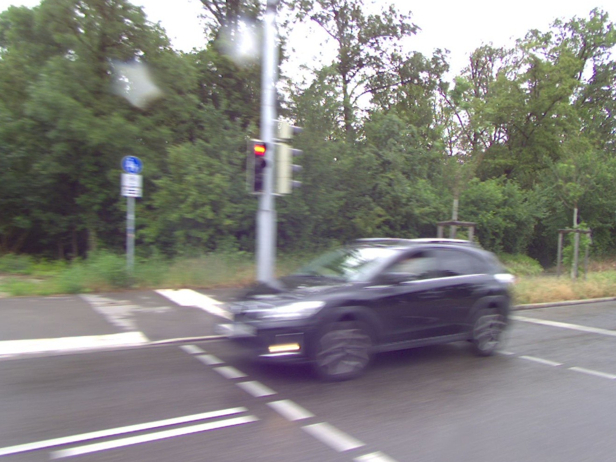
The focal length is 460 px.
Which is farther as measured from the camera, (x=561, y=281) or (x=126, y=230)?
(x=126, y=230)

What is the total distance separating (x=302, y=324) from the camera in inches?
217

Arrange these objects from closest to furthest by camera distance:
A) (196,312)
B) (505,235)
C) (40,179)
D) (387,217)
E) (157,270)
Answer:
1. (196,312)
2. (157,270)
3. (40,179)
4. (387,217)
5. (505,235)

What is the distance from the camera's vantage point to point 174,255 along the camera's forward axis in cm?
1385

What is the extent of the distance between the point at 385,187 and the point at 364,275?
47.6 feet

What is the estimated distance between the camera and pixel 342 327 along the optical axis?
212 inches

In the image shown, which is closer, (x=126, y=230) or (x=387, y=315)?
(x=387, y=315)

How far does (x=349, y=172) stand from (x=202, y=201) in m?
6.87

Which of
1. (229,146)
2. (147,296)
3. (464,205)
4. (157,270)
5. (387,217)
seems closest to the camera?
(147,296)

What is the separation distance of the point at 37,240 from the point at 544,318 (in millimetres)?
19395

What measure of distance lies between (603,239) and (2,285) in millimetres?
34006

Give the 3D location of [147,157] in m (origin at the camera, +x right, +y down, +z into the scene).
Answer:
(-5.31, -2.32, 14.99)

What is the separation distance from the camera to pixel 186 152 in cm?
1452

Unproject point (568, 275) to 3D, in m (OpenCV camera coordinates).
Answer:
(8.26, 1.37, 15.13)

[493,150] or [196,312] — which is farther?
[493,150]

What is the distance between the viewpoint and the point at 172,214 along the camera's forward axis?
13793 millimetres

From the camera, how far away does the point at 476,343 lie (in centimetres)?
722

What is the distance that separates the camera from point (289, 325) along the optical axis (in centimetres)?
545

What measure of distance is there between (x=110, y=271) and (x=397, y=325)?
7.85m

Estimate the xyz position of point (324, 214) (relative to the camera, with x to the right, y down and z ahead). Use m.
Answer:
(0.66, -0.64, 18.69)

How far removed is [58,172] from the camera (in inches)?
635

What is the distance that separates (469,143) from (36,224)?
16204mm

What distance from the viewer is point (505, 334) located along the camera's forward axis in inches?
271
